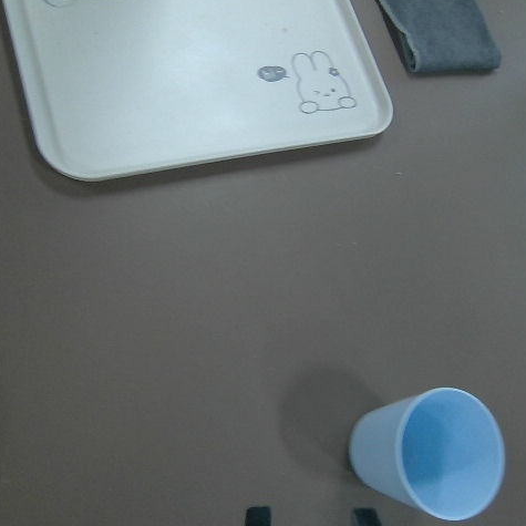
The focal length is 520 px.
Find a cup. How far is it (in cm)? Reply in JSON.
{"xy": [429, 449], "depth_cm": 37.7}
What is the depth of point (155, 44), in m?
0.427
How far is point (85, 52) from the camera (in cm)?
40.3
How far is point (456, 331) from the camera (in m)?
0.444
